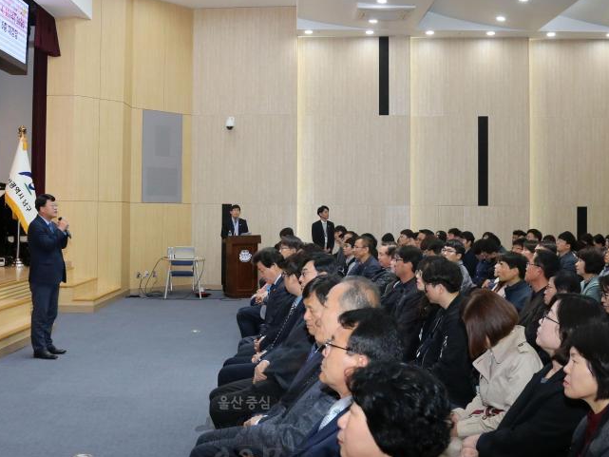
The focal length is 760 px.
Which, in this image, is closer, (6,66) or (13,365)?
(13,365)

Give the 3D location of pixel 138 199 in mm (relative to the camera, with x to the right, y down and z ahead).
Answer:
(-2659, -457, 12022)

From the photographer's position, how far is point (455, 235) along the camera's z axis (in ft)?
35.5

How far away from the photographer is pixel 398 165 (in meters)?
13.2

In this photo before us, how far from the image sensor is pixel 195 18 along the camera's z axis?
12923 mm

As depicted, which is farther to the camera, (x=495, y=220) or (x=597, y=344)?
(x=495, y=220)

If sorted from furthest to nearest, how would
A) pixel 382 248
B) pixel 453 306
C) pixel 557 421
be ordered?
pixel 382 248
pixel 453 306
pixel 557 421

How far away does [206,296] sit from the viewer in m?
11.9

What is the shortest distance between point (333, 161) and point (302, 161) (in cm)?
53

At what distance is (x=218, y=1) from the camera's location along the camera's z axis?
12.4m

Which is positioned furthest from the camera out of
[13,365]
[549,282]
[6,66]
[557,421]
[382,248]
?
[6,66]

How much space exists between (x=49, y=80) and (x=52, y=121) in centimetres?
60

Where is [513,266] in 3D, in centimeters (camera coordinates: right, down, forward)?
(136, 24, 511)

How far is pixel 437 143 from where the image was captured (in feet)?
43.7

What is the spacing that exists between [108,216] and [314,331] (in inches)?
332

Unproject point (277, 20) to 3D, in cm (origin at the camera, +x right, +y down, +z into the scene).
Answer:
(-46, -355, 1288)

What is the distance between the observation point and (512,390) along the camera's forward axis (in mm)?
3098

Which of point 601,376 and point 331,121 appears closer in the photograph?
point 601,376

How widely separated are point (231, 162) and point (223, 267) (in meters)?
1.87

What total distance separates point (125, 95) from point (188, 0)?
2.06 metres

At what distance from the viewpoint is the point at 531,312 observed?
14.4 ft

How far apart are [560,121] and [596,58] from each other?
4.07ft

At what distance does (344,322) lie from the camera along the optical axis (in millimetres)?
2556
